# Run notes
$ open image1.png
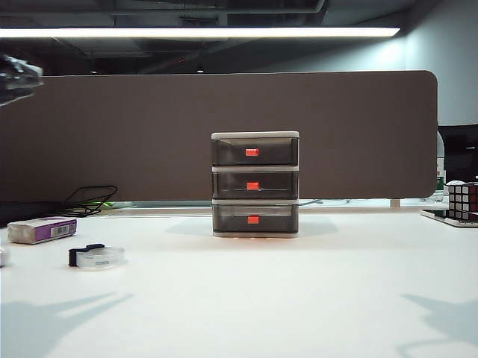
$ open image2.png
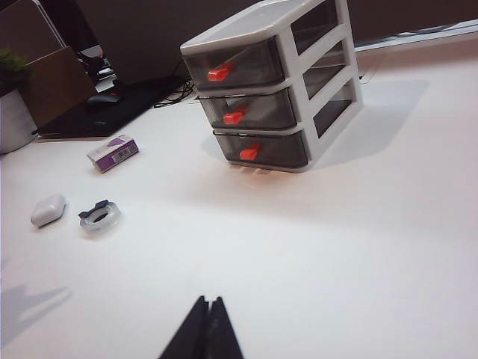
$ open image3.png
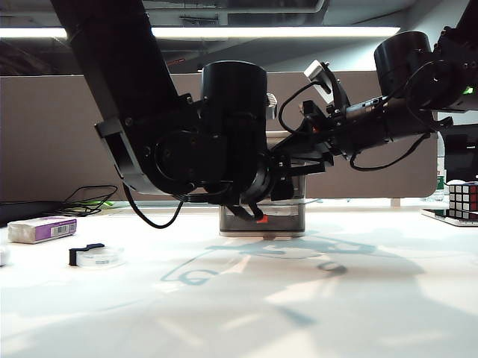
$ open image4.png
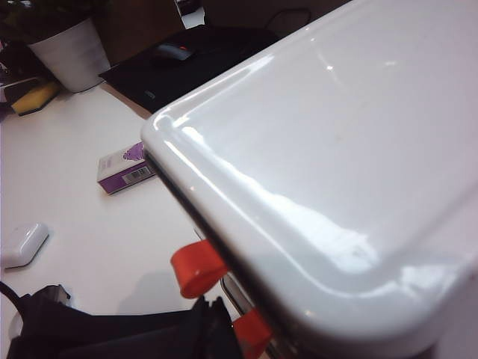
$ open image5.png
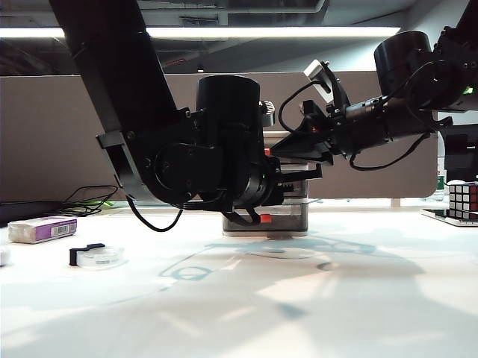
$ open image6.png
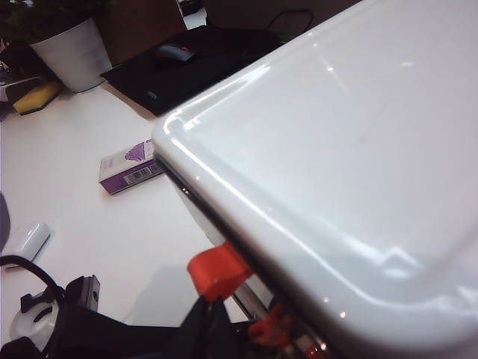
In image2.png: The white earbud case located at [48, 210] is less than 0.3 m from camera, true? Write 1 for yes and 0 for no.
0
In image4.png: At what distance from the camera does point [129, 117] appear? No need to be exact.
Looks like 0.59 m.
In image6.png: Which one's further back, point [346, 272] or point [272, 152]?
point [272, 152]
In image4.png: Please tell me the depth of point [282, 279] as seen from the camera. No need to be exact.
It's roughly 0.07 m from the lens.
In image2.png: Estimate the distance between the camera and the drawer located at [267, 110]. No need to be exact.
Close to 0.36 m.
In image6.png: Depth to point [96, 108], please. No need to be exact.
I'd estimate 0.69 m.
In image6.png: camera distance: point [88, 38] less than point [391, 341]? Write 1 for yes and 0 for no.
0
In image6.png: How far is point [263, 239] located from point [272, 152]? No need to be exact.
0.04 m
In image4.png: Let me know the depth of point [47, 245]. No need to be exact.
The camera is 0.38 m from point [47, 245].
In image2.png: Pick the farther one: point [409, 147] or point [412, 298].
Point [409, 147], by depth.
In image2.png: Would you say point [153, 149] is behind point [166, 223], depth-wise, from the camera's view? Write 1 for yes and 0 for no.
1
